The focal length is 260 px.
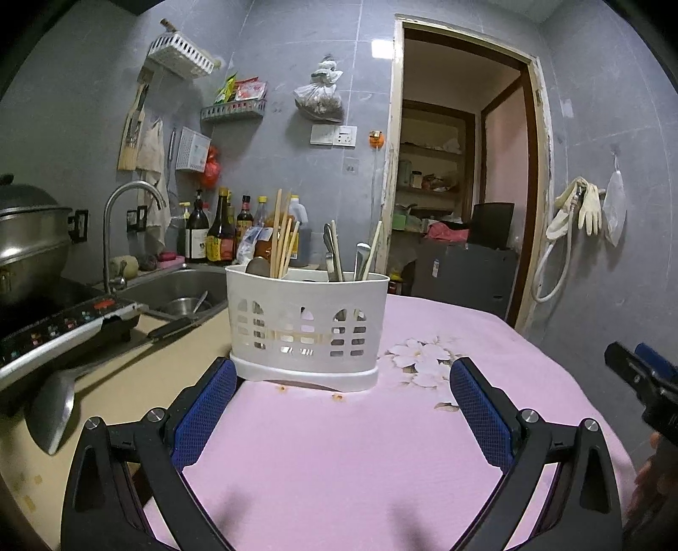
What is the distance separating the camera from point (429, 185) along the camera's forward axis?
207.1cm

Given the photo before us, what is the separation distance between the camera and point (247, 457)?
168 mm

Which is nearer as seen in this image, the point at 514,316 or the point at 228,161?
the point at 228,161

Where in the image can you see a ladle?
(51, 407)

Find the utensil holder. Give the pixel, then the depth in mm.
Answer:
(306,327), 265 mm

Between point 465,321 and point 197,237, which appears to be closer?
point 465,321

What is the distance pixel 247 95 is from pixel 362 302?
99.2 centimetres

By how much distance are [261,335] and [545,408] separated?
14.65 inches

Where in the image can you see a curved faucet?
(107, 233)

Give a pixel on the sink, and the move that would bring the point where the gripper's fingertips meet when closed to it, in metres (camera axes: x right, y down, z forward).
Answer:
[178,292], offset (-0.529, -0.013, 0.600)

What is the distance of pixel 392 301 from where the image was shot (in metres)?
0.604

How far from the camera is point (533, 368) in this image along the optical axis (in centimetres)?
32.8

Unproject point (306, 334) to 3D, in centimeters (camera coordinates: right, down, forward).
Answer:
(-3.5, 5.1, 26.7)

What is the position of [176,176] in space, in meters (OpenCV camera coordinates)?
(-0.605, -0.401, 0.757)

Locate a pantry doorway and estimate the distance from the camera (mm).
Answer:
[462, 178], 1991 mm

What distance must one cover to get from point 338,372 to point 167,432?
0.234m

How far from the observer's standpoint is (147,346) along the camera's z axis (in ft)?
0.947

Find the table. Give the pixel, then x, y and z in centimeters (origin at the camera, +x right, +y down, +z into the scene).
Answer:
(381, 457), at (3.5, 14.6, 18.5)

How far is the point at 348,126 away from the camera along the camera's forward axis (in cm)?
85.2

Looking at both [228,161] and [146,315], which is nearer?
[146,315]

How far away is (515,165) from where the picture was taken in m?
1.270

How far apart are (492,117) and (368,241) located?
1.726m

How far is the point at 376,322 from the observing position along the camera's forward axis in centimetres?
28.2
